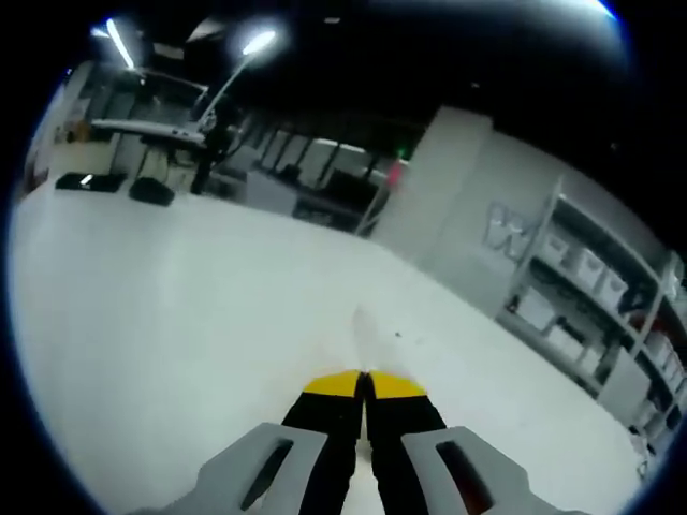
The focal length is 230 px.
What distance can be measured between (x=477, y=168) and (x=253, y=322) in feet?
9.510

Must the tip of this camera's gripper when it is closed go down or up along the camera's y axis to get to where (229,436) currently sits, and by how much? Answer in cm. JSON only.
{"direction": "down", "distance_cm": 4.1}

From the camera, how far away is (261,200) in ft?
6.608

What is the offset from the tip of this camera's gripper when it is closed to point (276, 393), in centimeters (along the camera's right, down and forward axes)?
(-6.8, 3.4, 0.6)

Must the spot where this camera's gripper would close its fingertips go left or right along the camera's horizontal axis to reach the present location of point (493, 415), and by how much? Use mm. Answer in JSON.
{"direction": "right", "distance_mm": 160}

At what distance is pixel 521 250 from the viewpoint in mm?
2066

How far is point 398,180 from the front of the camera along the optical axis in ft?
8.869

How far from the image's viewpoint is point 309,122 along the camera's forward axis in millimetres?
3888

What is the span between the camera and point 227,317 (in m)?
0.175

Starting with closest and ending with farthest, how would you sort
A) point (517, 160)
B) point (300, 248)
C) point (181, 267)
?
point (181, 267)
point (300, 248)
point (517, 160)

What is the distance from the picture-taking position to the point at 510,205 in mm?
2127

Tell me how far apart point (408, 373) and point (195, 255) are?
286 mm

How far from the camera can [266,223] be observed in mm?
482

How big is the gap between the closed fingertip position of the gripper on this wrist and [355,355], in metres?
0.101

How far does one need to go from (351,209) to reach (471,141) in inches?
68.23

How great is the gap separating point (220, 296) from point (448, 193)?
2630 mm

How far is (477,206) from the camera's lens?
7.659 ft

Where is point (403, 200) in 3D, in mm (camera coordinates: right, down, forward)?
(552, -809, 2666)

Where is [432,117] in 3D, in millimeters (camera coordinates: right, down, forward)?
(1092, -2198, 2706)

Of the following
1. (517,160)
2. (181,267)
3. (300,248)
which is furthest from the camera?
(517,160)

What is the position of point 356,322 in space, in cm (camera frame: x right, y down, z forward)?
(-0.1, 7.2, 28.5)

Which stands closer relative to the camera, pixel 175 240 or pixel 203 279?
pixel 203 279

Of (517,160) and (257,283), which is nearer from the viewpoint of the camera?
(257,283)

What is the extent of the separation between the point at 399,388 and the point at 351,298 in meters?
0.257

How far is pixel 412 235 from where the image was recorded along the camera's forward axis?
2601mm

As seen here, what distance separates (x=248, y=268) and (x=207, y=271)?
0.204 ft

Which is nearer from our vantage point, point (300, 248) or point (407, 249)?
point (300, 248)
